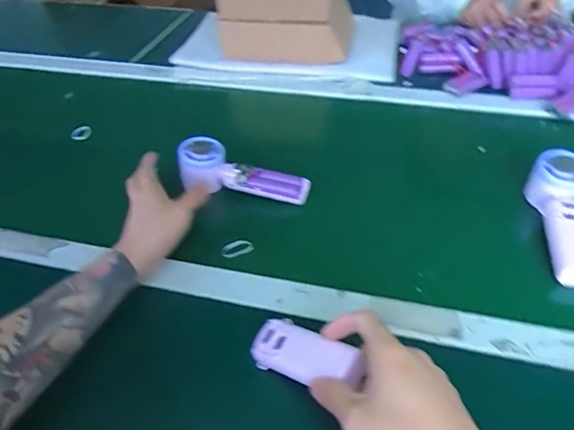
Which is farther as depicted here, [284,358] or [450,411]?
[284,358]

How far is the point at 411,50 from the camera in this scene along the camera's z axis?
0.828 m

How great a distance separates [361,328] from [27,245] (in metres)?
0.403

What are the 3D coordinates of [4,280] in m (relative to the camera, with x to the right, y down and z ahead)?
(-0.321, 0.074, 0.546)

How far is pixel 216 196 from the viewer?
638mm

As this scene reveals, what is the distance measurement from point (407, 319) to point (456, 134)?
0.514 meters

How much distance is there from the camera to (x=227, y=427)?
2.594ft

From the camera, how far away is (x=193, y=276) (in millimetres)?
522

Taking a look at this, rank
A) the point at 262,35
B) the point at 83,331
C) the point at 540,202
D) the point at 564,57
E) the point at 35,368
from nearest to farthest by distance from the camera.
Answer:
the point at 35,368, the point at 83,331, the point at 540,202, the point at 564,57, the point at 262,35

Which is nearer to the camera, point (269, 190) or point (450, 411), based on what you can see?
point (450, 411)

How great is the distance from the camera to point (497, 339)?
457 millimetres

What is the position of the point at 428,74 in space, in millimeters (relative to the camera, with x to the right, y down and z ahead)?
(241, -241, 833)

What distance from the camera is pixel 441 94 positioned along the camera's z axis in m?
0.789

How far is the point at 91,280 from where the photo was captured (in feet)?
1.423

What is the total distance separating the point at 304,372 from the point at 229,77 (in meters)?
0.601

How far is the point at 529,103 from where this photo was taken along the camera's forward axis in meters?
0.756

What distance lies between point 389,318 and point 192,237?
0.314 meters

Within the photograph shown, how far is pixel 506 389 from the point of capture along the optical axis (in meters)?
0.447

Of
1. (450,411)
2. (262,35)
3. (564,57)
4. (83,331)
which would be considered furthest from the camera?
(262,35)

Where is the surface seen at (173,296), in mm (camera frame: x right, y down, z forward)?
(-121, 87, 516)

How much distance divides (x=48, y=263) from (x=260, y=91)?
483 mm

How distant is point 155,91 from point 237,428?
618mm

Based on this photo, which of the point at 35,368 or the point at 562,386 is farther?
the point at 562,386
